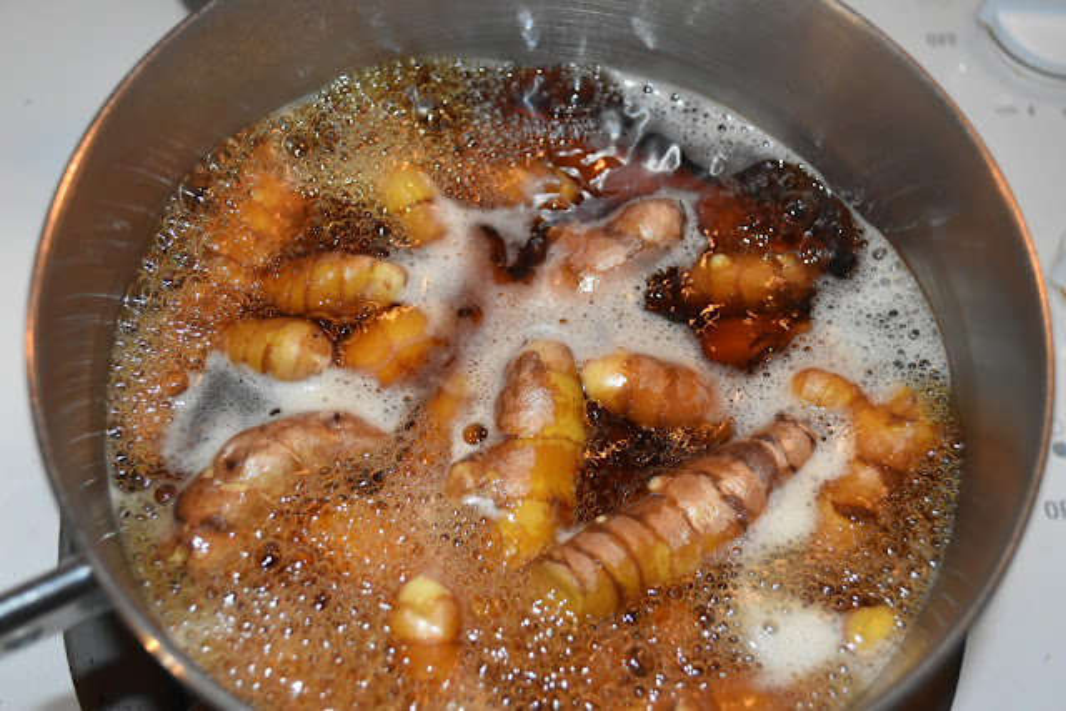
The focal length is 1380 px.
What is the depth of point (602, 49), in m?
0.343
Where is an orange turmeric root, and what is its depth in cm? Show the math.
Location: (672, 522)
Endpoints: (545, 598), (811, 435)
Size in pixels = √((811 − 545)² + (598 − 435)²) = 312 px
Physical size ≈ 6.3 cm
Depth = focal length × physical size / size in pixels = 1380 × 6.3 / 312 = 27.9 cm
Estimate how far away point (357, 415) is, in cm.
29.9
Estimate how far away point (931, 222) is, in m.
0.310
